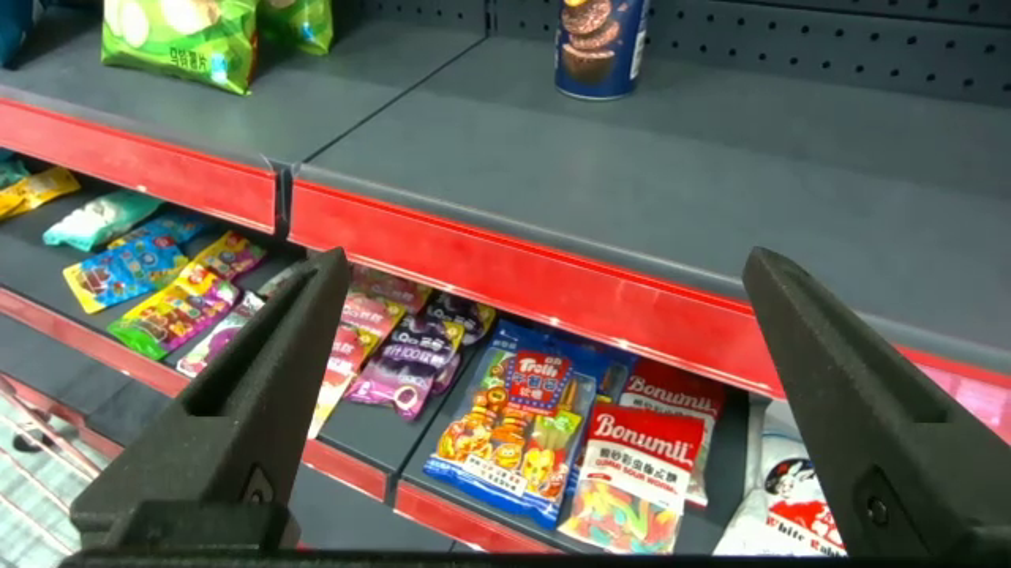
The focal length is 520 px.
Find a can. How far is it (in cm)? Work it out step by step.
Location: (585, 62)
Edges: (556, 46), (642, 51)
Span in pixels = sqrt((642 - 556)**2 + (51 - 46)**2) = 86 px
True span ~ 6.4 cm
Distance from the camera = focal length * true span / span in pixels = 520 * 6.4 / 86 = 38.7 cm
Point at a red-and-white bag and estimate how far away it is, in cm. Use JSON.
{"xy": [668, 392], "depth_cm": 68.1}
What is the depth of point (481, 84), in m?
0.423
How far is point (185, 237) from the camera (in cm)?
93.7
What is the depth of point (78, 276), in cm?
82.5
